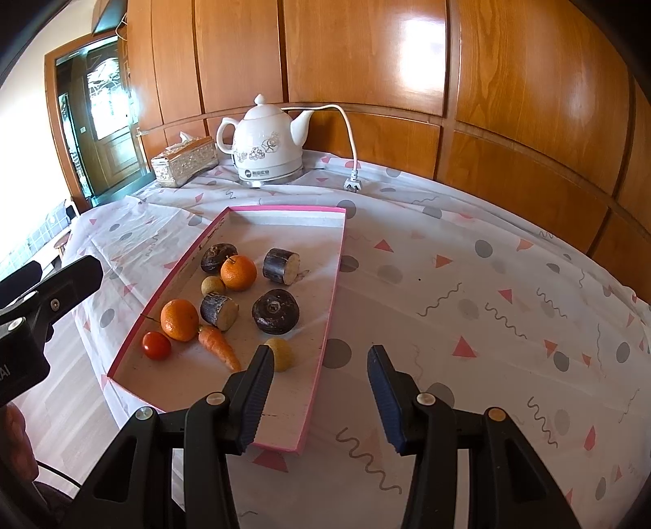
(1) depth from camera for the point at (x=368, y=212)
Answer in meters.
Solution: 0.360 meters, roughly.
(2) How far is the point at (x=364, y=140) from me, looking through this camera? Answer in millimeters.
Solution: About 463 millimeters from the camera.
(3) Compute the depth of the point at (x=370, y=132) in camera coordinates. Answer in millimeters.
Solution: About 443 millimeters from the camera.
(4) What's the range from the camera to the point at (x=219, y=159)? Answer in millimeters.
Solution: It's about 641 millimeters away.
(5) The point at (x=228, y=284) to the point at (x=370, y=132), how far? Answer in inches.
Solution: Just about 16.5 inches.
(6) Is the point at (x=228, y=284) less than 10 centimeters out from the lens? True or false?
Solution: false
